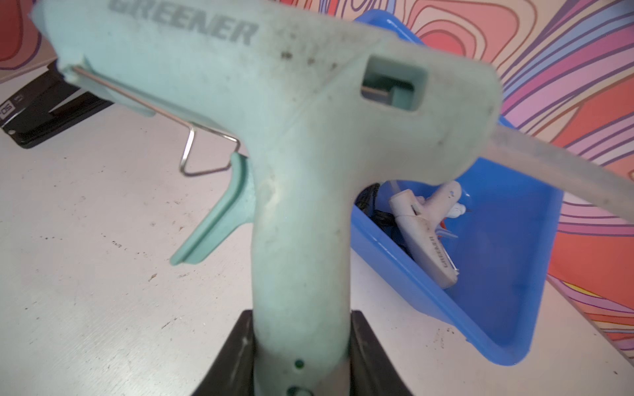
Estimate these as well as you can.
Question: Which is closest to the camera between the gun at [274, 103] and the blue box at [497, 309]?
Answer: gun

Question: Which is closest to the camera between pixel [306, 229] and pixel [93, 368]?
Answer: pixel [306, 229]

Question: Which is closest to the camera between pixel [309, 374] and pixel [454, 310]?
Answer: pixel [309, 374]

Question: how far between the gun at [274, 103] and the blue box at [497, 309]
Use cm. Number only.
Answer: 33.7

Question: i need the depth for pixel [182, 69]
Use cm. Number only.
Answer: 6.3

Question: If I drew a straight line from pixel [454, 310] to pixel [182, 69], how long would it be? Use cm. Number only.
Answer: 29.1

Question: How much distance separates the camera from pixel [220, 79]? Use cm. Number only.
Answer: 6.2

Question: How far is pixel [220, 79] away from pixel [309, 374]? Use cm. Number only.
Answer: 8.5

